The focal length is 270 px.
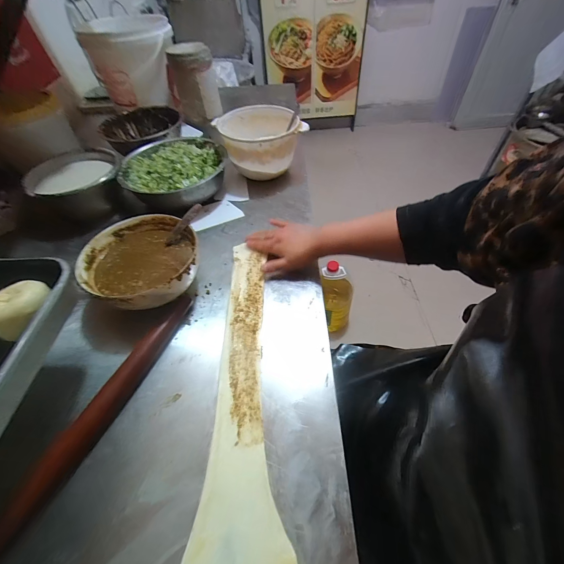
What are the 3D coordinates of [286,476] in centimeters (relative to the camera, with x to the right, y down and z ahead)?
(0.6, 22.5, 31.2)

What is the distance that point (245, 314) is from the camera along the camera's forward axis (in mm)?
451

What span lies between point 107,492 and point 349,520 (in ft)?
0.892

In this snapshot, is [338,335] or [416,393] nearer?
[416,393]

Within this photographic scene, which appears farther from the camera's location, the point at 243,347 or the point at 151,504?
the point at 243,347

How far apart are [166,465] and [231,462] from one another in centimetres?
7.9

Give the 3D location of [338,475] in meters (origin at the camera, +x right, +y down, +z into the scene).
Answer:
(0.065, 0.223, 0.311)

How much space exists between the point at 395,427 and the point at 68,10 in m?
1.686

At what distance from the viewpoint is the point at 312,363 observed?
39.5 centimetres

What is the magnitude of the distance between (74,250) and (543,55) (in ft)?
7.661

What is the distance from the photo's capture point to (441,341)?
4.130ft

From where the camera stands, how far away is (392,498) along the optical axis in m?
0.343

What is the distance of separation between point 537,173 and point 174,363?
46.1 cm

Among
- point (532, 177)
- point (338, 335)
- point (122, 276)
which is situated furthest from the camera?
point (338, 335)

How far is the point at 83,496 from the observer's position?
31.5 centimetres

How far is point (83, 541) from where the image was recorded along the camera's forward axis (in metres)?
0.289

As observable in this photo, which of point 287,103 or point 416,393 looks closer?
point 416,393

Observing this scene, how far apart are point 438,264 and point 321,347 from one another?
0.207 meters

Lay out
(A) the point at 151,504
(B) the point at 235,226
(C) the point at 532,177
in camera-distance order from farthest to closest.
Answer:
1. (B) the point at 235,226
2. (A) the point at 151,504
3. (C) the point at 532,177

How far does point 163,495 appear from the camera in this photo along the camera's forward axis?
1.020 feet

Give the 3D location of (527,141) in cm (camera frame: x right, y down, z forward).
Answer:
(135.4, -77.2, 148.9)

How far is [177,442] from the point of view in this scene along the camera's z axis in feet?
1.124

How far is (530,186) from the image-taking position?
0.212 meters
